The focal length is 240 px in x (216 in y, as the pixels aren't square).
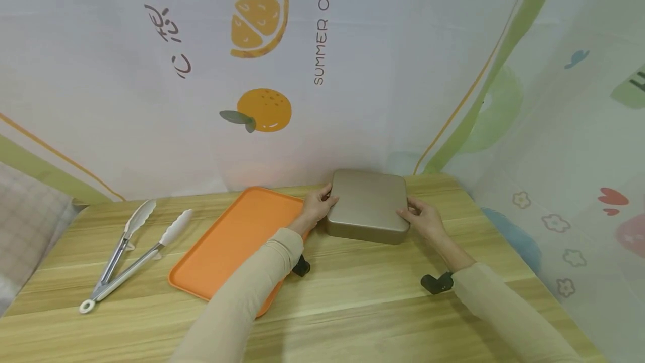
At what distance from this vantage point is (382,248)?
1.727 feet

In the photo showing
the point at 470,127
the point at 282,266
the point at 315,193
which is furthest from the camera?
the point at 470,127

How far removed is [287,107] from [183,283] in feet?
1.357

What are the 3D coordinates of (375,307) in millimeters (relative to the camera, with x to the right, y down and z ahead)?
(89, 259, 442)

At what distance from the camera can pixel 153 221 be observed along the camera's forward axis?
1.854ft

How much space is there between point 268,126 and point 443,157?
1.597 feet

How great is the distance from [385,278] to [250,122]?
43.1 centimetres

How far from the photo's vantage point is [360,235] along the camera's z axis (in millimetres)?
548

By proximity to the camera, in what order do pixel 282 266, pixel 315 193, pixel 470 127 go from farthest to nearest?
pixel 470 127, pixel 315 193, pixel 282 266

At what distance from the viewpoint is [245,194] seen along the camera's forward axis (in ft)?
2.054

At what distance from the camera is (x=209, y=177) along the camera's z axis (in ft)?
1.918

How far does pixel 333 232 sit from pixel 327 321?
19.3 cm

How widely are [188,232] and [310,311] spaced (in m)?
0.330

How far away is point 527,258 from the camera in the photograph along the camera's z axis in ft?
1.701

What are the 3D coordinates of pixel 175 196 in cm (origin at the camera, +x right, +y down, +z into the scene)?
(-39.7, 4.3, 62.3)

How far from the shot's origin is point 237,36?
1.079 ft

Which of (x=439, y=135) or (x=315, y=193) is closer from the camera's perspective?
(x=315, y=193)

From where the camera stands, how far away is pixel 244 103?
1.364ft

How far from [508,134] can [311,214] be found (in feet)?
1.575

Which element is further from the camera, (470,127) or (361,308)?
(470,127)

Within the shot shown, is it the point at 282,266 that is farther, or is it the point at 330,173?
the point at 330,173

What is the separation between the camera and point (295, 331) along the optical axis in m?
0.407

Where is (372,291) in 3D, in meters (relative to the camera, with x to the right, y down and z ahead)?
(0.088, 0.236, 0.461)
